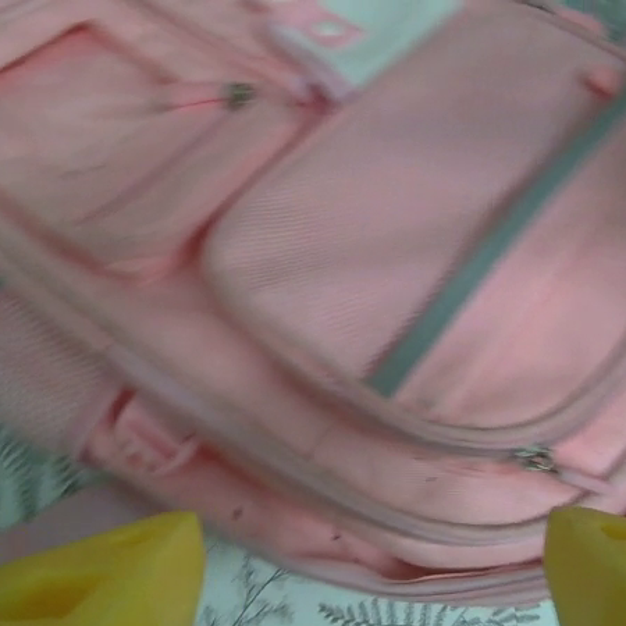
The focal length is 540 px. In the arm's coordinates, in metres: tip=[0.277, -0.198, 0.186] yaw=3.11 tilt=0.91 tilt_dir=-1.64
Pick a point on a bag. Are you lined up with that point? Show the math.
Bag: pixel (470, 278)
Spot straight below the gripper: (359, 568)
Offset right in the picture: about 0.036 m
Offset up in the picture: about 0.086 m
Picture right, in the arm's axes = (cos(yaw), sin(yaw)) = (cos(3.11), sin(3.11)) = (-1.000, 0.032)
Picture up, in the arm's axes = (-sin(yaw), cos(yaw)) = (-0.032, -1.000)
Move = offset right * picture right + offset up * picture up = 0.036 * (-1.000, 0.032) + 0.086 * (-0.032, -1.000) = (-0.039, -0.085) m
New position = tip + move = (0.277, -0.198) + (-0.039, -0.085) = (0.238, -0.283) m
Distance to move = sqrt((-0.039)^2 + (-0.085)^2) = 0.094 m
Lined up (within 0.02 m)? 0.094 >= 0.02, so no
